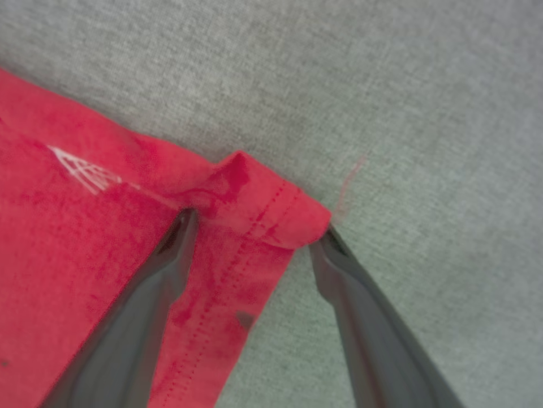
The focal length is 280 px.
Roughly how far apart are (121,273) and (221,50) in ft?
0.262

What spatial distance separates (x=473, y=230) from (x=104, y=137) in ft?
0.450

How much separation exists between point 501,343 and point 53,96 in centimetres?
21.1

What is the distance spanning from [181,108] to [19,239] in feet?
0.228

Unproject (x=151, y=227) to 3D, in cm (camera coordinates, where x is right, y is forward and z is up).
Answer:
(-4.0, 9.0, -0.8)

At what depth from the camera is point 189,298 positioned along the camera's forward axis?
10.1cm

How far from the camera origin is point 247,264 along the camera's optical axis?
0.100 meters

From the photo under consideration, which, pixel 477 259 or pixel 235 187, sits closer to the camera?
pixel 235 187

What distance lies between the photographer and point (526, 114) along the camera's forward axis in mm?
104

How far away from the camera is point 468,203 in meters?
0.111

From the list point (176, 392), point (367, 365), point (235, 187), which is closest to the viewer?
point (367, 365)

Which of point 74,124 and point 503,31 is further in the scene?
point 503,31

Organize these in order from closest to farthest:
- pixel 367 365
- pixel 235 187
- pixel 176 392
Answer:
pixel 367 365 < pixel 235 187 < pixel 176 392

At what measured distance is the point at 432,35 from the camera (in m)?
0.091

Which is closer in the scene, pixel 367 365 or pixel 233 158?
pixel 367 365

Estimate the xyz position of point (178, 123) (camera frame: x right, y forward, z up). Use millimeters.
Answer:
(-29, 84, 25)

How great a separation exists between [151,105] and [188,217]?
0.037 meters

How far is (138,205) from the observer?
0.087 m

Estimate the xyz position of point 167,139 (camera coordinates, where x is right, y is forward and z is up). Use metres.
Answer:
(-0.033, 0.085, 0.021)

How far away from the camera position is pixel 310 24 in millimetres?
83

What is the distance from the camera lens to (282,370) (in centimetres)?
12.3

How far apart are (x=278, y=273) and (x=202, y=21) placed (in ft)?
0.281

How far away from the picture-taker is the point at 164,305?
73 mm
